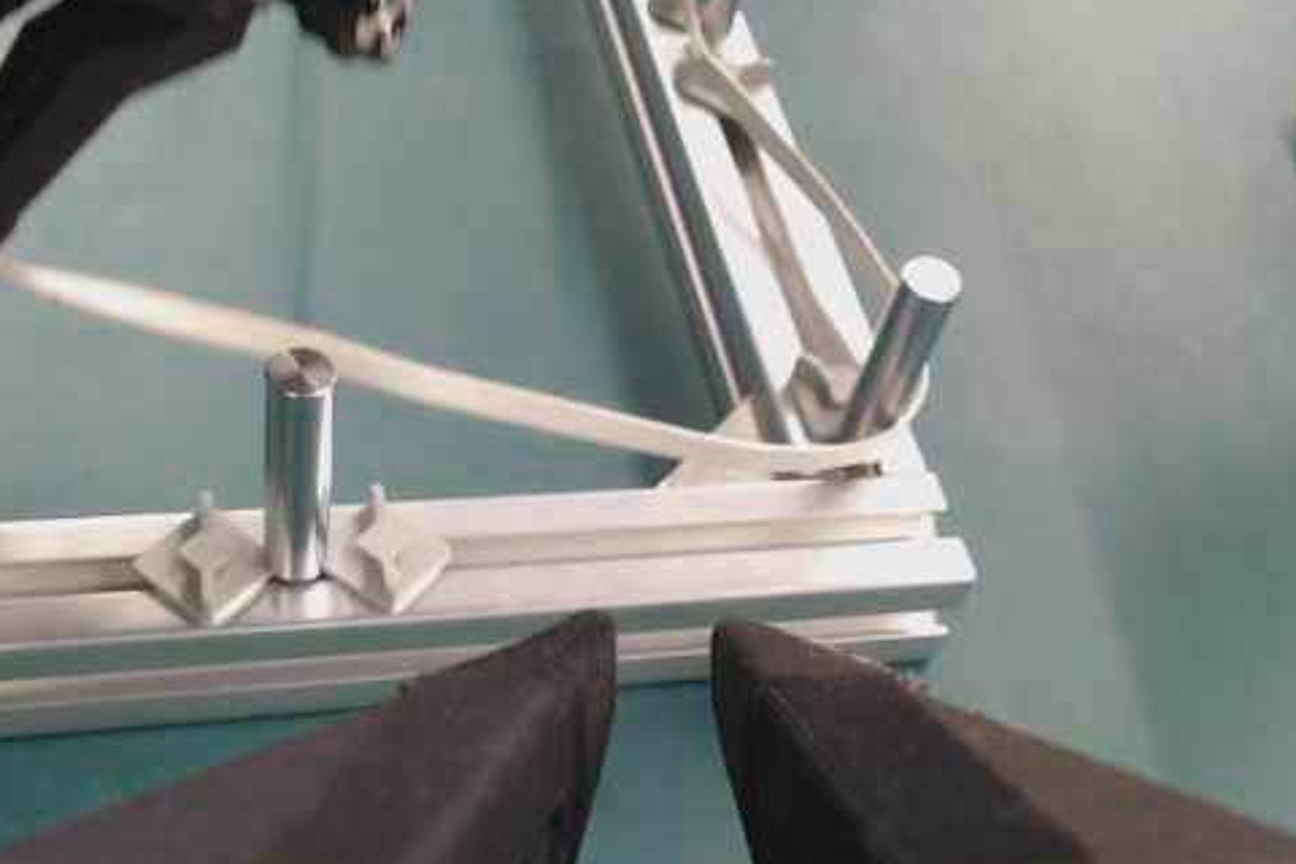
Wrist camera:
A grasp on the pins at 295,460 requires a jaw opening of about 0.012 m.
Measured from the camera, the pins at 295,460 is 0.304 m away.
